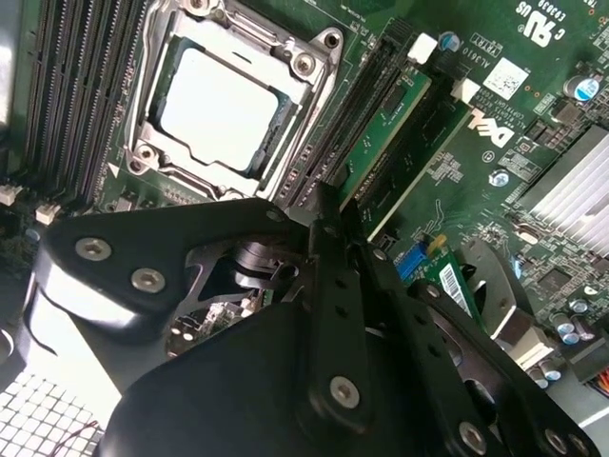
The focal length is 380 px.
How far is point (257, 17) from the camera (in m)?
0.143
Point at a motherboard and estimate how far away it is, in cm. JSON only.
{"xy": [494, 163], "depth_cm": 16.5}
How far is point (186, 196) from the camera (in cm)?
19.2
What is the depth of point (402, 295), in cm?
10.3
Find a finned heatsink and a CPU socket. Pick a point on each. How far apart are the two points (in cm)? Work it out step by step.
Finned heatsink: pixel (575, 195), depth ~ 15.4 cm
CPU socket: pixel (224, 101), depth ~ 15.8 cm
Offset across the image ~ 15.1 cm
Depth offset = 15.8 - 15.4 = 0.4 cm
Distance = sqrt(offset across the image**2 + depth offset**2) = sqrt(15.1**2 + 0.4**2) = 15.1 cm
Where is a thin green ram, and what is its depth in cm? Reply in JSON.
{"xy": [386, 118], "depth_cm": 15.0}
